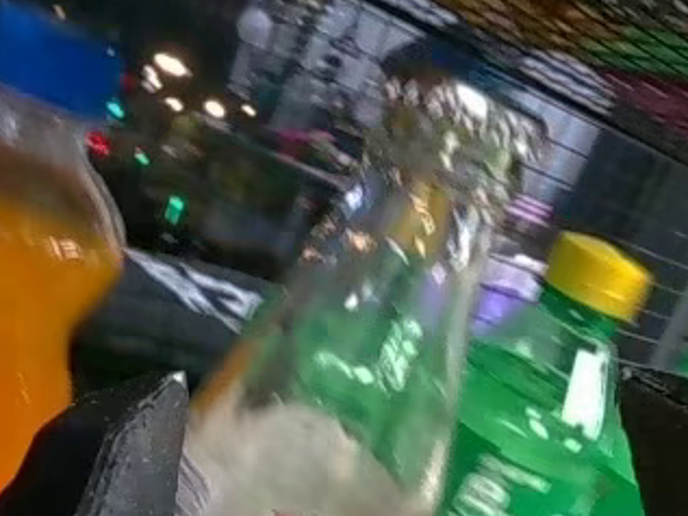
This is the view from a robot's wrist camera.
In terms of distance to the camera, which is greater: pixel (376, 321) or pixel (663, 400)?

pixel (376, 321)

Compared with pixel (432, 241), is pixel (587, 252) farther from the camera? (yes/no)

yes

please estimate depth for pixel (370, 460)
Measure in m.

0.148

